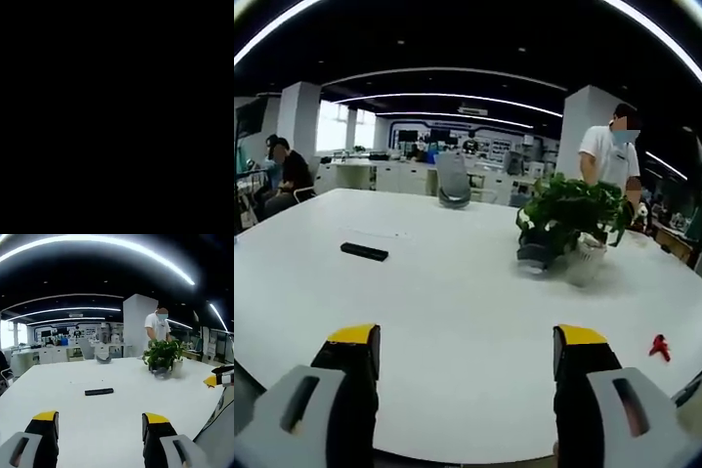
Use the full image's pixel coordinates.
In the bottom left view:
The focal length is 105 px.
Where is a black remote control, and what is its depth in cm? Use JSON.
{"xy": [99, 392], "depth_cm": 52.4}
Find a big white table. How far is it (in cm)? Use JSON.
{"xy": [125, 407], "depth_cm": 40.8}
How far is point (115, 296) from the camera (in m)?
3.197
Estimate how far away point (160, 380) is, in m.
0.634
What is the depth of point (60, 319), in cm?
503.1
